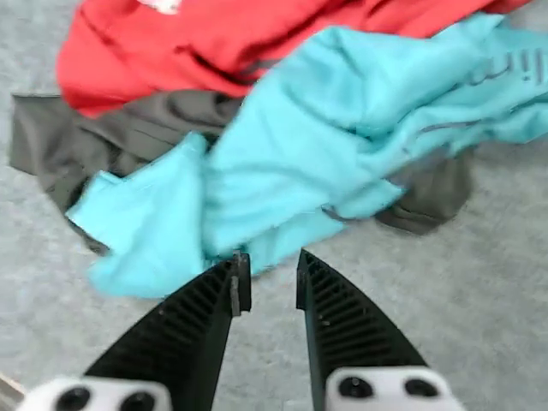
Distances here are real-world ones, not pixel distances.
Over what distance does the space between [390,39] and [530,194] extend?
14.7cm

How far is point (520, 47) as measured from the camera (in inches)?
6.83

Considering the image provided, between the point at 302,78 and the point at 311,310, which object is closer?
the point at 311,310

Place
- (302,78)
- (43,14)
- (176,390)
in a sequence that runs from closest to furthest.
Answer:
(176,390) < (302,78) < (43,14)

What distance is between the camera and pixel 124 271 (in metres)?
0.177

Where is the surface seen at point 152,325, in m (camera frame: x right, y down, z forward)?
(-0.027, 0.030, 0.095)

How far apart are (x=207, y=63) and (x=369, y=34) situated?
0.073 metres

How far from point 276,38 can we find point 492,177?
160 millimetres

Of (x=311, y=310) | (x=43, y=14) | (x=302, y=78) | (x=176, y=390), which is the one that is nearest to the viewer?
(x=176, y=390)

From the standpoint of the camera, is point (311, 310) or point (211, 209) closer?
point (311, 310)

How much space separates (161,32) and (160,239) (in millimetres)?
94

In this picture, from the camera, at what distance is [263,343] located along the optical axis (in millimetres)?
263

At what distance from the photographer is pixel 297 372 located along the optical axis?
0.267m

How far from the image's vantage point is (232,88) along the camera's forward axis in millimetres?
172

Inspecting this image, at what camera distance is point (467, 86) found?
17.7 centimetres

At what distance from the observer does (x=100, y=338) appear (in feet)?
0.861

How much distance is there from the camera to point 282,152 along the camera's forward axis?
16.7cm

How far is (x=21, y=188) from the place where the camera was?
0.778 ft

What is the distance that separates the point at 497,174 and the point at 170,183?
0.196 metres

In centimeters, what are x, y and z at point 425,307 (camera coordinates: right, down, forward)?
(10.6, 7.0, 25.8)

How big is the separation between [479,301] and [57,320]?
0.911ft

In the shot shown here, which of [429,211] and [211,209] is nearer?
[211,209]

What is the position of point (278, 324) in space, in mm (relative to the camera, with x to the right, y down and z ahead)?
(10, 82, 259)
